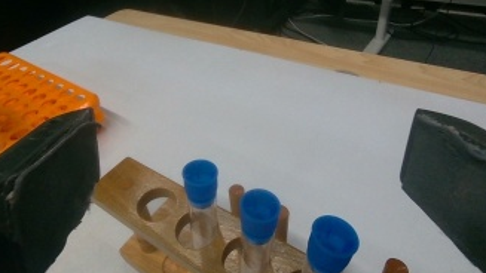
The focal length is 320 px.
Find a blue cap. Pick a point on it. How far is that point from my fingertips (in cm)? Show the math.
Where the fingertips would meet: pixel (242, 122), depth: about 11.2 cm
Blue cap: pixel (259, 202), depth: about 13.3 cm
Forward = object depth - fingertip depth = 13.3 - 11.2 = 2.1 cm
Right of the fingertips: about 0.9 cm
Down from the fingertips: about 3.4 cm
Total distance = sqrt(forward^2 + right^2 + down^2) = sqrt(2.1^2 + 0.9^2 + 3.4^2) = 4.1 cm
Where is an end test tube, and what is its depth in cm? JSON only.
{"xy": [199, 168], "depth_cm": 15.1}
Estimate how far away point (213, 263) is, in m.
0.15
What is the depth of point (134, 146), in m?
0.35
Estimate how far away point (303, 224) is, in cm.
25.5
